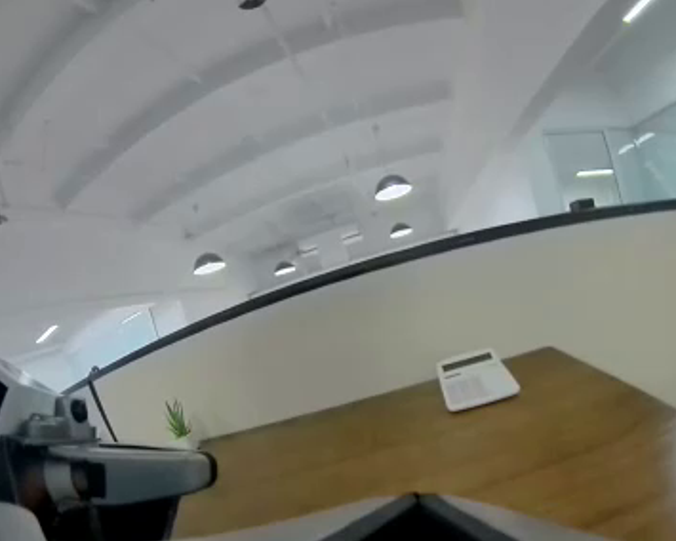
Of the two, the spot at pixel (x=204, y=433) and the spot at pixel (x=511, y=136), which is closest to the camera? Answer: The spot at pixel (x=204, y=433)
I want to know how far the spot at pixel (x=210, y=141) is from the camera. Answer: About 3.76m
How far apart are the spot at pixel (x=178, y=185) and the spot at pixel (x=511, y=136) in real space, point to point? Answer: About 4.28m
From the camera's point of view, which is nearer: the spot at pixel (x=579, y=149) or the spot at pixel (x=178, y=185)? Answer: The spot at pixel (x=579, y=149)
